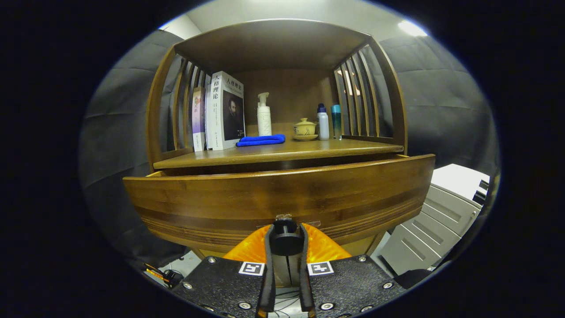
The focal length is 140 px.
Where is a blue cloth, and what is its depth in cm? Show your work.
Pixel: (273, 139)
Edges: (238, 142), (284, 138)
Size in the image = sqrt((284 - 238)**2 + (142 - 138)**2) = 46 px
Real size ~ 13.6 cm
Distance = focal length * real size / size in the image = 140 * 13.6 / 46 = 41.4 cm
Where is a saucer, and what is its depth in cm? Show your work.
Pixel: (309, 137)
Edges: (293, 138), (317, 137)
Size in the image = sqrt((317 - 293)**2 + (138 - 137)**2) = 24 px
Real size ~ 7.6 cm
Distance = focal length * real size / size in the image = 140 * 7.6 / 24 = 44.3 cm
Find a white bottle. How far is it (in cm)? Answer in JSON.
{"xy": [263, 111], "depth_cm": 42.9}
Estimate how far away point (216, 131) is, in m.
0.342
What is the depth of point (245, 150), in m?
0.295
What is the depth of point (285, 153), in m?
0.220
